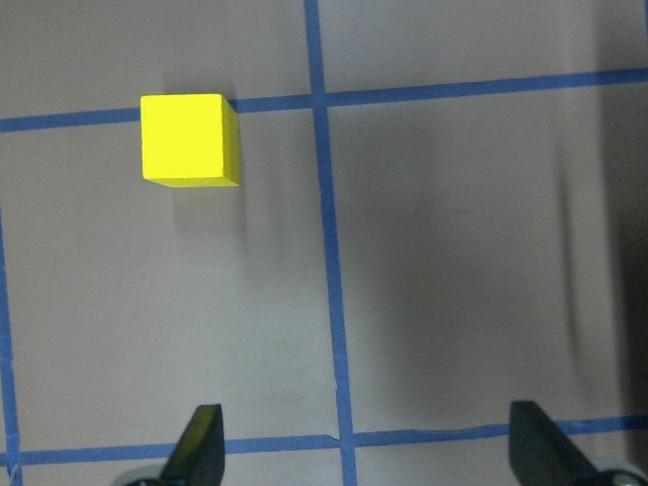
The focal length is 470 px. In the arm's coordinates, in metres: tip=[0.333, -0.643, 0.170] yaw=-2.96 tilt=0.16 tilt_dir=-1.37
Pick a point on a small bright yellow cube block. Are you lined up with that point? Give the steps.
Small bright yellow cube block: at (189, 131)
Where the gripper would land: (347, 337)
Gap right in the picture ≈ -0.094 m
Gap up in the picture ≈ 0.134 m
Picture right, in the arm's axes = (cos(yaw), sin(yaw)) = (cos(-2.96), sin(-2.96)) = (-0.984, -0.181)
Picture up, in the arm's axes = (-sin(yaw), cos(yaw)) = (0.181, -0.984)
Move = gap right × picture right + gap up × picture up = -0.094 × (-0.984, -0.181) + 0.134 × (0.181, -0.984) = (0.117, -0.115) m
Target = tip + move = (0.333, -0.643) + (0.117, -0.115) = (0.450, -0.758) m
Length of the move = √(0.117² + (-0.115)²) = 0.164 m
Lined up (within 0.02 m)? 0.164 ≥ 0.02, so no
